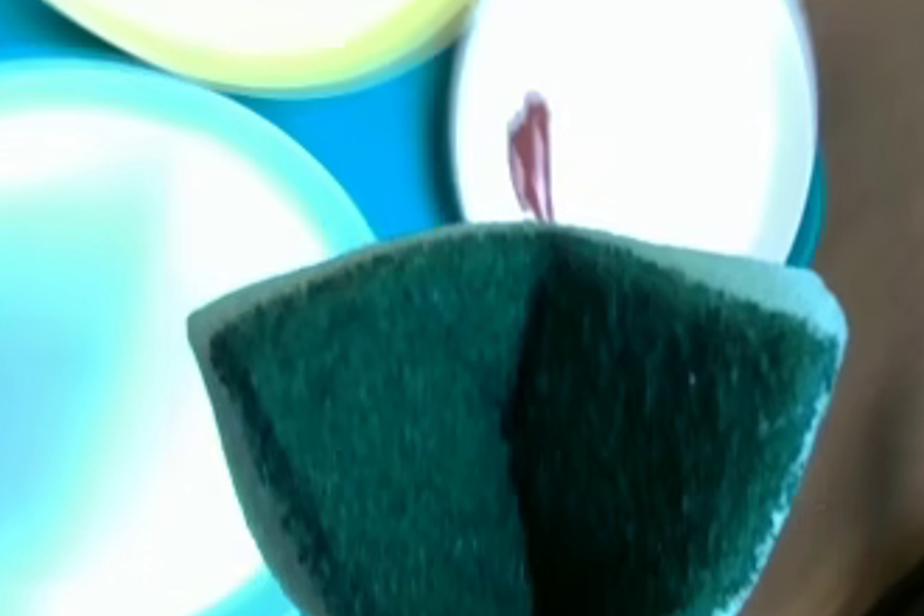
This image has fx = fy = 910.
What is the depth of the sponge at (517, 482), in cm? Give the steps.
Real size ≈ 4.6 cm
Edge pixels: (268, 560), (835, 385)
Size in the image = √((835 - 268)² + (560 - 385)²) = 593 px
Depth = focal length · real size / size in the image = 910 · 4.6 / 593 = 7.1 cm
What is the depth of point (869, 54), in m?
0.444
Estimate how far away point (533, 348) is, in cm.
7.4
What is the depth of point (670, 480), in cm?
7.0
